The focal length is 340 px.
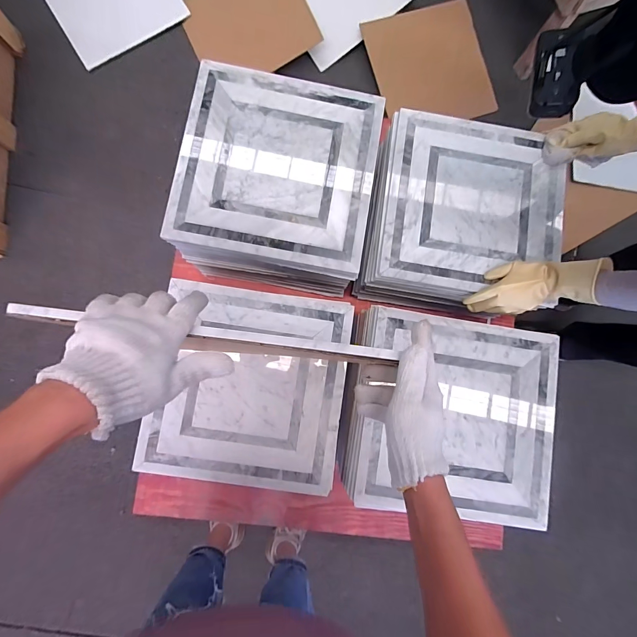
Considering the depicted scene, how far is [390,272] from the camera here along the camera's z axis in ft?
2.423

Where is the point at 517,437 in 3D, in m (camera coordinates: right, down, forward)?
(0.409, 0.245, 0.702)

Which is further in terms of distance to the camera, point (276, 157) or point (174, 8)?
point (174, 8)

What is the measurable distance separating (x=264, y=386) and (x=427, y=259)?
445 millimetres

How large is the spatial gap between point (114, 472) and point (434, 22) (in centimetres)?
173.5

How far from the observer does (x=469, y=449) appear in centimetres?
69.8

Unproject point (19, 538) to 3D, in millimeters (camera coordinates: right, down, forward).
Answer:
(-846, 623, 967)

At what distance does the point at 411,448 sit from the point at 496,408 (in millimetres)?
502

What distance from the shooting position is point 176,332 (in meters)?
0.307

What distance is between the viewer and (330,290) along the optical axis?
91.6 centimetres

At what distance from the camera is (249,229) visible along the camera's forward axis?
68.9cm

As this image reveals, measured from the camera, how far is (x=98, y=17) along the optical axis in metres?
1.163

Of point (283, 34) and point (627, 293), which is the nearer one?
point (627, 293)

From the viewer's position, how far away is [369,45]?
1.163m

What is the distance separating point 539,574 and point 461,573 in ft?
3.968

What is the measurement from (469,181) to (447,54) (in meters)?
0.647

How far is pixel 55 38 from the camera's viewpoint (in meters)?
1.145

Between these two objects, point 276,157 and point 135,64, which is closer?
point 276,157

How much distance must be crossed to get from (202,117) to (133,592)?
50.49 inches

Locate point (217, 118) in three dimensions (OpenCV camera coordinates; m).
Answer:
(-0.212, -0.418, 0.717)

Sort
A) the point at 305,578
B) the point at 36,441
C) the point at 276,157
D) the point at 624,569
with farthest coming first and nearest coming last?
1. the point at 624,569
2. the point at 305,578
3. the point at 276,157
4. the point at 36,441

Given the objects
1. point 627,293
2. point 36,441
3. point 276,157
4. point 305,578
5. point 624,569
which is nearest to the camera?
point 36,441

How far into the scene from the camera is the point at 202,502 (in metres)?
0.914
